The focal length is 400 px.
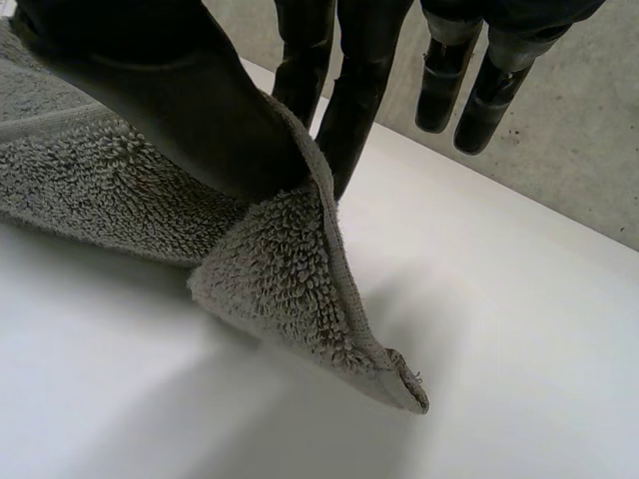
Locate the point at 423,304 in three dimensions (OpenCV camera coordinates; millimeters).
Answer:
(97, 62, 353)

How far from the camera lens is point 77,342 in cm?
25.2

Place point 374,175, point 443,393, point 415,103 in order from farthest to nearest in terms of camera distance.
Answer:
point 415,103
point 374,175
point 443,393

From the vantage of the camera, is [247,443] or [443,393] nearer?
[247,443]

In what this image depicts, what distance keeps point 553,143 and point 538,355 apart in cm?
35.8

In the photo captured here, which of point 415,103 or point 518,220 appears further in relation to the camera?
point 415,103

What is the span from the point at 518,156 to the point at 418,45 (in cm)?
23.8

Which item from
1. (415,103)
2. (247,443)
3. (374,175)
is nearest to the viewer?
(247,443)

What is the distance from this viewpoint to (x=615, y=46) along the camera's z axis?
49.8 cm

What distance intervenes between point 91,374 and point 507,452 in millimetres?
278

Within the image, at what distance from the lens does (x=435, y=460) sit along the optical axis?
25.0 cm

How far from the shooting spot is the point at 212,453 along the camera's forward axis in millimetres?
223

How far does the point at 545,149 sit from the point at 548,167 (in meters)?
0.027

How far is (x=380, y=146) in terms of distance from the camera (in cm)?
60.4

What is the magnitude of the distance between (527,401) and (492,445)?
0.184 ft

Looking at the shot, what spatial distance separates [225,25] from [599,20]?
0.683 metres

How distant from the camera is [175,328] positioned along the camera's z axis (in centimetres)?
27.5

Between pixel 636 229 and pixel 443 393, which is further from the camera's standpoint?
pixel 636 229

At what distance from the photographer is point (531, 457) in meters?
0.267

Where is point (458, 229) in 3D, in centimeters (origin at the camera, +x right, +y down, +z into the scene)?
(16.9, -0.9, 46.6)

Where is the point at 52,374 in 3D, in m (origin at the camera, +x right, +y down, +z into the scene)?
(-0.159, 0.084, 0.235)

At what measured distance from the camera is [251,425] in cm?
23.9

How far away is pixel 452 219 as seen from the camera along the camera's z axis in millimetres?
480
